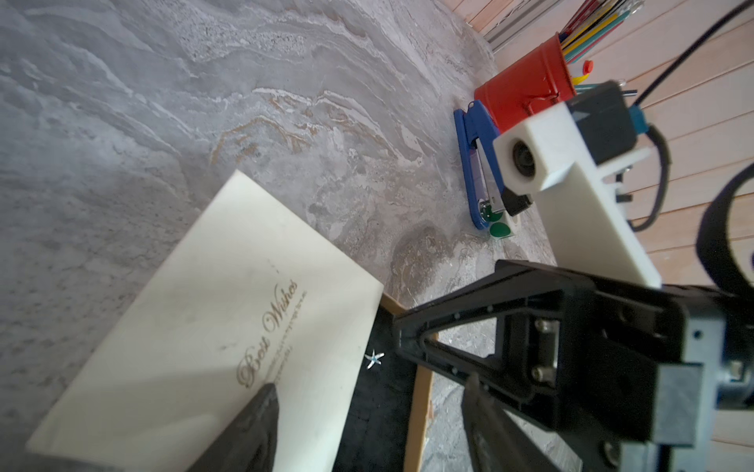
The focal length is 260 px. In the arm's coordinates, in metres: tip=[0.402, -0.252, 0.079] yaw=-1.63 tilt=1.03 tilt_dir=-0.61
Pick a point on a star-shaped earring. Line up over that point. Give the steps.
Star-shaped earring: at (374, 359)
Where the gripper would land: (328, 383)
Error right in the image ≈ 0.037 m
Error up in the image ≈ 0.007 m
Image right, in the arm's axes = (cos(yaw), sin(yaw)) = (cos(-1.63), sin(-1.63)) = (-0.059, -0.998)
Image up, in the arm's axes = (-sin(yaw), cos(yaw)) = (0.998, -0.059)
Move = error right · image right + error up · image up = 0.037 · (-0.059, -0.998) + 0.007 · (0.998, -0.059) = (0.005, -0.037) m
Goal = tip + move = (0.402, -0.252) + (0.005, -0.037) = (0.407, -0.289) m
Length of the move = √(0.005² + (-0.037)²) = 0.037 m
Already lined up (within 0.02 m)? 0.037 ≥ 0.02, so no
